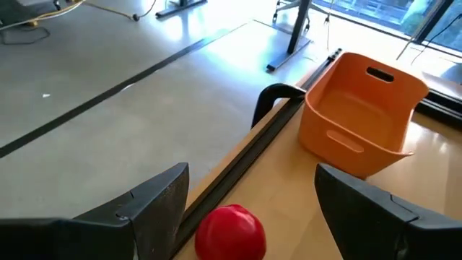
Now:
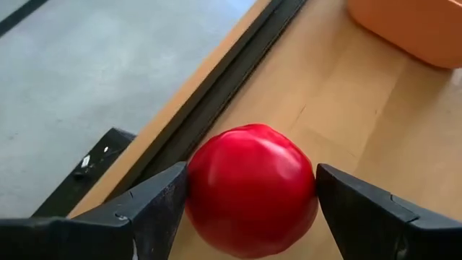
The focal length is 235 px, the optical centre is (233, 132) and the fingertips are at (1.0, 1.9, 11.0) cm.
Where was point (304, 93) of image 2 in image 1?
[273, 189]
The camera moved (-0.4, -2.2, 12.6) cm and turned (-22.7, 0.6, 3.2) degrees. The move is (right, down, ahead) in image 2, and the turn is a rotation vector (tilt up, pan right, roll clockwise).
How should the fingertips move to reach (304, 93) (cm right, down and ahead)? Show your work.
Same point in image 1: (273, 189)
Lens distortion: small
With the camera's turn undone = (273, 189) rotated by (22.7, -0.6, -3.2) degrees = (270, 92)
Parallax in x = 270 - 304 = -34 px
Pixels from centre = 270 - 233 = 37 px
Depth = (focal length * move right - pixels from centre * move ahead) / parallax = (235 * (-0.4) - 37 * 12.6) / (-34) = (-94 - 466.2) / (-34) = -560.2 / (-34) = 16.5 cm
Right of the camera = (x - centre x) * depth / focal length = (304 - 233) * 16.5 / 235 = 5.0 cm
Down from the camera = (y - centre y) * depth / focal length = (93 - 132) * 16.5 / 235 = -2.7 cm
From the fingertips = (right, down, depth) - fingertips = (5.0, -2.7, 16.5) - (1.0, 1.9, 11.0) = (4.0, -4.6, 5.5) cm
If I closed now, would that point be between the fingertips? no
